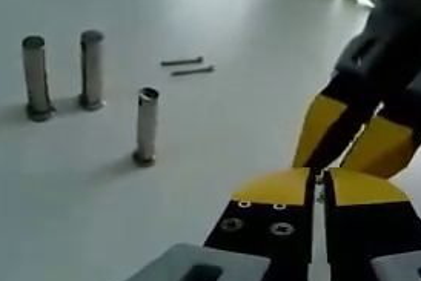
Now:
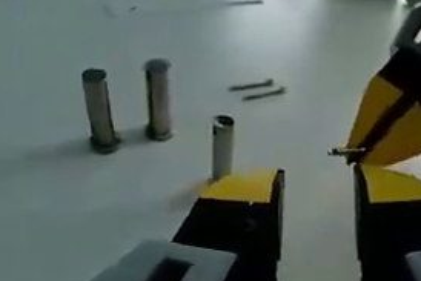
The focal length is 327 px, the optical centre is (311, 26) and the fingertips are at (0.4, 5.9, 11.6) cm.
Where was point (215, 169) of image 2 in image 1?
[140, 142]
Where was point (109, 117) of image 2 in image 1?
[45, 85]
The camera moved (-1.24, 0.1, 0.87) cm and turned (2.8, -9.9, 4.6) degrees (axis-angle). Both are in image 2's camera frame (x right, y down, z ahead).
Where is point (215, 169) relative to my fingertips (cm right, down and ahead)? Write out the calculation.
In image 1: (140, 142)
Lens distortion: too large to triangulate
Depth: about 19.8 cm
Right of the camera: about -6.5 cm
Down from the camera: about 9.6 cm
From the fingertips = (right, down, depth) - fingertips = (-6.5, 9.6, 19.8) - (0.4, 5.9, 11.6) = (-6.9, 3.7, 8.2) cm
Between the fingers? no
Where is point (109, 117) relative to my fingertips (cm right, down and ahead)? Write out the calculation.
In image 1: (45, 85)
Lens distortion: too large to triangulate
Depth: about 20.0 cm
Right of the camera: about -14.9 cm
Down from the camera: about 6.7 cm
From the fingertips = (right, down, depth) - fingertips = (-14.9, 6.7, 20.0) - (0.4, 5.9, 11.6) = (-15.3, 0.8, 8.4) cm
Between the fingers? no
